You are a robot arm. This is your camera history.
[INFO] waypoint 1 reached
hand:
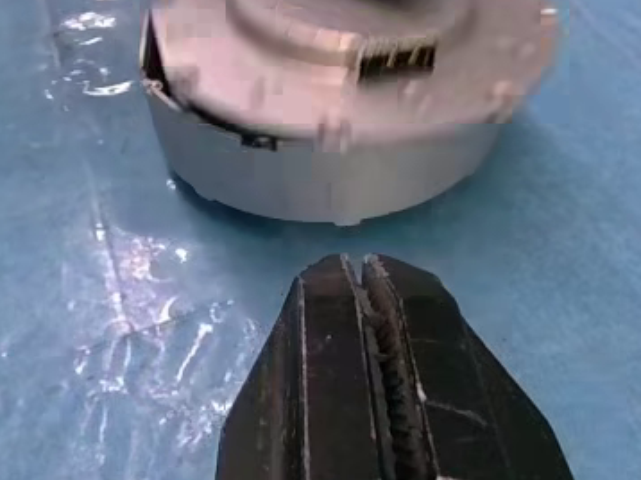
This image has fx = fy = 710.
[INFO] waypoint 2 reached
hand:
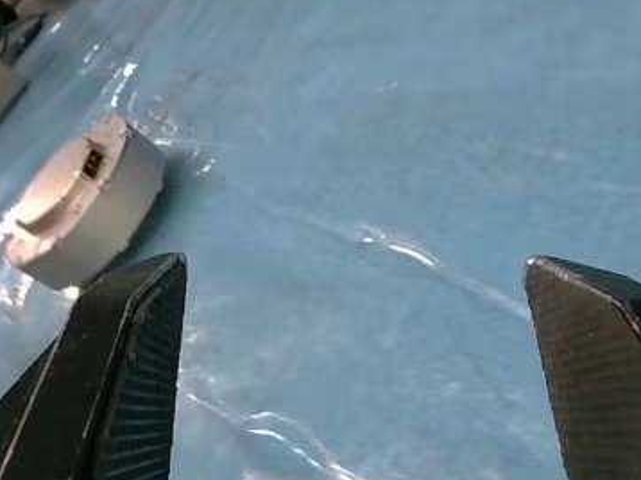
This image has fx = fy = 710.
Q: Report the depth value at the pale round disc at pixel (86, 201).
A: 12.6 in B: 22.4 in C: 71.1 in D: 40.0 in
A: A
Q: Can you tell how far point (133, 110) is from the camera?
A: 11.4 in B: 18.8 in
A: B
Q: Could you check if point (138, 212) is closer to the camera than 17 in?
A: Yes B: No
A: A
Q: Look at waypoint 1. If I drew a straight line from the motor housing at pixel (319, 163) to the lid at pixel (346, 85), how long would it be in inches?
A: 0.7 in
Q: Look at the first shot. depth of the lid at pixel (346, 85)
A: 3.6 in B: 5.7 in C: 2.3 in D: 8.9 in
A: B
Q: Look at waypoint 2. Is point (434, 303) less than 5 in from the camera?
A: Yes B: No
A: B
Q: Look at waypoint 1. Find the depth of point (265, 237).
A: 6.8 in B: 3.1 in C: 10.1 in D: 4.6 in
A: A
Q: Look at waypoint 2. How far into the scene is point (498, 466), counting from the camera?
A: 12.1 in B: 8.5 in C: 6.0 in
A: C
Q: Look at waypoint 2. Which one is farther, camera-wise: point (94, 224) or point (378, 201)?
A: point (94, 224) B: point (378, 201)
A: A
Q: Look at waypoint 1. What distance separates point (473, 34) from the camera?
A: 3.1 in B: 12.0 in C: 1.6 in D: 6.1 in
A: D
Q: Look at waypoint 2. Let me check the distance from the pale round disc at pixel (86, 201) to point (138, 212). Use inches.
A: 1.0 in
